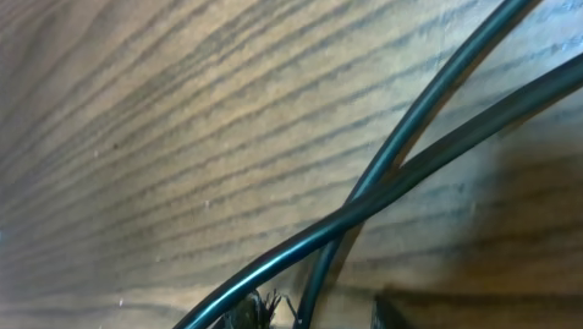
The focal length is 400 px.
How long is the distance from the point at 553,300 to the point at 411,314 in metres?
0.032

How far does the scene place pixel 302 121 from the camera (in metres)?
0.112

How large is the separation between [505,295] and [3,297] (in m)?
0.229

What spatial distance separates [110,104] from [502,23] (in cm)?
13.7

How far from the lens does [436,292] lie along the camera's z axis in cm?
9.4

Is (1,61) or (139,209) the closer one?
(139,209)

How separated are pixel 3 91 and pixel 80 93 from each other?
61mm

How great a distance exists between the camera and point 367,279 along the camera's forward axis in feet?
0.340

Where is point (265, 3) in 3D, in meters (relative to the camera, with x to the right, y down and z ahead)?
(-0.007, -0.047, 0.118)

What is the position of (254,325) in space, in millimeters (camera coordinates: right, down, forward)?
(-7, 32, 78)

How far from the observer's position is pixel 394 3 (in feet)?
0.319

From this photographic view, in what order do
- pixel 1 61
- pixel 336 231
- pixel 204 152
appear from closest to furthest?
pixel 336 231, pixel 204 152, pixel 1 61

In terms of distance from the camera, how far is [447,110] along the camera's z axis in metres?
0.091

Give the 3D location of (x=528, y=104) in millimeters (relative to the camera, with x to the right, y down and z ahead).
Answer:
(51, -13, 81)

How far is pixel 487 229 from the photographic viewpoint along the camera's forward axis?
8.7 centimetres

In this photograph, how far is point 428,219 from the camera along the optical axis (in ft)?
0.310

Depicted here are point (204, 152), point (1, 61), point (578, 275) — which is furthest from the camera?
point (1, 61)

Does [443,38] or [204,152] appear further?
[204,152]

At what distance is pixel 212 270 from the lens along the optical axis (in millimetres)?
133

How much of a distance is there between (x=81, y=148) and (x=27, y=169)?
1.69 inches

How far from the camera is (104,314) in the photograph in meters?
0.164

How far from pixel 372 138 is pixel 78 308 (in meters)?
0.148

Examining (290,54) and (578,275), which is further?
(290,54)
